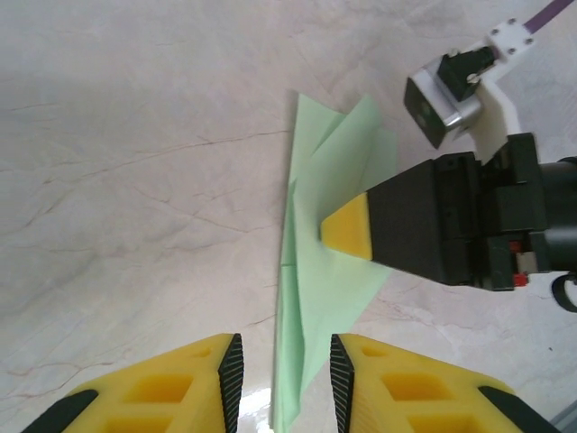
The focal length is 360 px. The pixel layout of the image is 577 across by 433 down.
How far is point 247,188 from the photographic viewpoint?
196 mm

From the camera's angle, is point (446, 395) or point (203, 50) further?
point (203, 50)

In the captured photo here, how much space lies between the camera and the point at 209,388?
0.206ft

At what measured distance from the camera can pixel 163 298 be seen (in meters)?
0.17

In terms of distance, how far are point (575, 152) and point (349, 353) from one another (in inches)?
20.12

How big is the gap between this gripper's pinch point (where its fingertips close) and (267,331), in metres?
0.10

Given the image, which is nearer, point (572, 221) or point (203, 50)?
point (572, 221)

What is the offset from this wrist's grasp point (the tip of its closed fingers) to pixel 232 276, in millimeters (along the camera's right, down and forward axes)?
(-28, -4, 93)

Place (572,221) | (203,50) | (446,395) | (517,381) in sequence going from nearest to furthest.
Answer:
(446,395) < (572,221) < (203,50) < (517,381)

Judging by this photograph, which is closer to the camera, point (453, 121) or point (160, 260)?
point (160, 260)

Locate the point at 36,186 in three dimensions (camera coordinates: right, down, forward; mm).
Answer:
(-102, -13, 145)

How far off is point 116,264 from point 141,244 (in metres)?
0.01

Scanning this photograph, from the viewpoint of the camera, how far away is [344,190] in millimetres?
232

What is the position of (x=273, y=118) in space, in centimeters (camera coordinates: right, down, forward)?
(-0.6, -5.8, 20.9)

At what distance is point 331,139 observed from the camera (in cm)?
23.1

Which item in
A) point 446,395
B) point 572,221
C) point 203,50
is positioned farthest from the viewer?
point 203,50

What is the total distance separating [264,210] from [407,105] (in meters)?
0.12

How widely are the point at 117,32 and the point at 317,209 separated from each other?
14.0cm

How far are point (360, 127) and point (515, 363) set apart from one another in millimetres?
264

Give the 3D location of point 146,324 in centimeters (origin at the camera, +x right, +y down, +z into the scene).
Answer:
(-6.3, 4.9, 16.2)

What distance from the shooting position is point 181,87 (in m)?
0.18

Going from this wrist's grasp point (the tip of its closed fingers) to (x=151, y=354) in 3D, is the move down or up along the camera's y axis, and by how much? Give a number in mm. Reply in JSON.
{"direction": "down", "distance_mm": 28}

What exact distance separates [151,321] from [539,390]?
1.228 ft

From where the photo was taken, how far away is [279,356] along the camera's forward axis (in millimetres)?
196

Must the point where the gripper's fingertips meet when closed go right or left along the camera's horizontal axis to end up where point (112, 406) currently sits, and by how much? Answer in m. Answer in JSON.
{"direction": "left", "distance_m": 0.029}

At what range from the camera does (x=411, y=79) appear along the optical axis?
0.20 metres

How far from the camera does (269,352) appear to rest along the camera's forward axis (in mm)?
193
